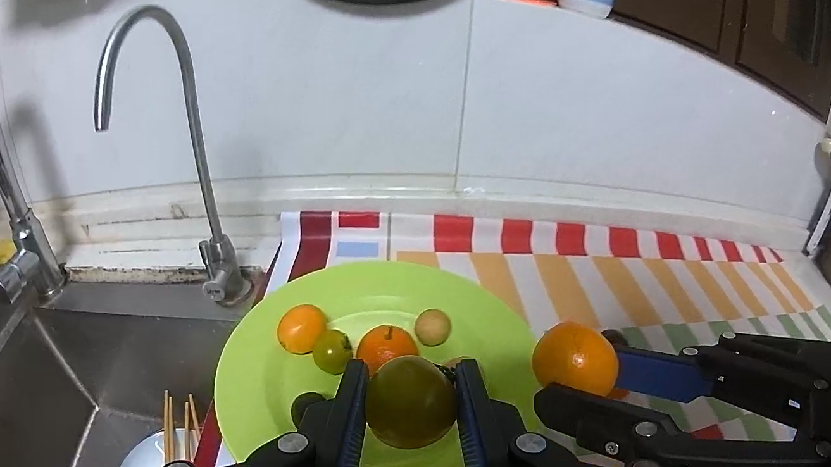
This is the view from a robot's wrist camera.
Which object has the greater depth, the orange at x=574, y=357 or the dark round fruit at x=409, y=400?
The orange
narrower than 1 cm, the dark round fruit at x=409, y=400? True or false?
False
